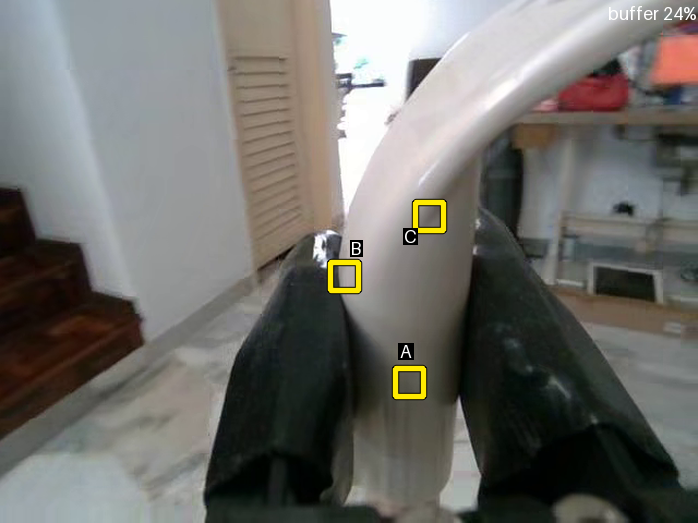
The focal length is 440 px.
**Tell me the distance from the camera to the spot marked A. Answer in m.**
~0.071 metres

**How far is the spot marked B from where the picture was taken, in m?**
~0.068 metres

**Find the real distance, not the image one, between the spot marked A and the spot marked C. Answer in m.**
~0.029 metres

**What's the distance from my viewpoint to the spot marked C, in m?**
~0.058 metres

